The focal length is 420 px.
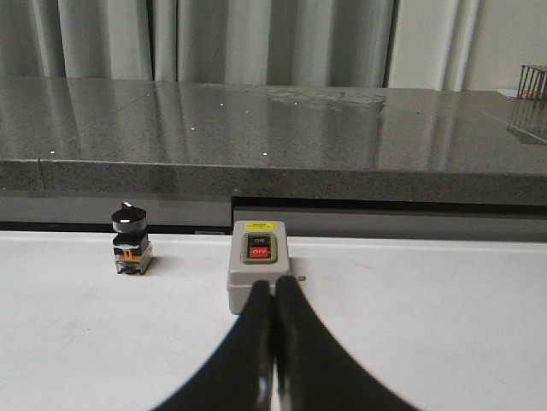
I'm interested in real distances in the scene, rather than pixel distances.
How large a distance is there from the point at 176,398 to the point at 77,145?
1.817 feet

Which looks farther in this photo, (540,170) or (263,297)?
(540,170)

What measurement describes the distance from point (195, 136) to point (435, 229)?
0.357 metres

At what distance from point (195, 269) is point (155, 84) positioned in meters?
0.697

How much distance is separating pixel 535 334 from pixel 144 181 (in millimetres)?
436

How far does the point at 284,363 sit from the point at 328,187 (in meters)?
0.430

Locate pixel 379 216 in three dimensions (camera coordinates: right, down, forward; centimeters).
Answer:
(14.0, 2.6, 53.9)

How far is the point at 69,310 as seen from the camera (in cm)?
39.7

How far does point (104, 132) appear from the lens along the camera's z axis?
2.043 ft

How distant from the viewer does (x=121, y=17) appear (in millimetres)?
1013

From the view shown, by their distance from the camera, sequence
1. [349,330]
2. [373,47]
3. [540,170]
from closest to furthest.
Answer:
[349,330]
[540,170]
[373,47]

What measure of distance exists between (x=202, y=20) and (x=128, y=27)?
0.176 metres

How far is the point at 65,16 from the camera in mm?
1015

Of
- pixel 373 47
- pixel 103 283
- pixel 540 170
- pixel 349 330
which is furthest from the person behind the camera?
pixel 373 47

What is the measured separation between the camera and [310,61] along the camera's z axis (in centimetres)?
112.2

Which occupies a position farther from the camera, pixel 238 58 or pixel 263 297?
pixel 238 58

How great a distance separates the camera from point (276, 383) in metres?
0.206

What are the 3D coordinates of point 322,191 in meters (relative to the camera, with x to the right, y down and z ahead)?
(0.063, -0.005, 0.510)

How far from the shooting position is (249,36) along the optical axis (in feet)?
3.521

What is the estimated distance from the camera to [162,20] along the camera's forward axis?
1.016 meters

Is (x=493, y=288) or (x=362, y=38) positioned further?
(x=362, y=38)

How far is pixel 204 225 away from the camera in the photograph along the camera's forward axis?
0.547 m

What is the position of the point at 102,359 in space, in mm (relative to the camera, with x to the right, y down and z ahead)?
(-137, 133, 345)
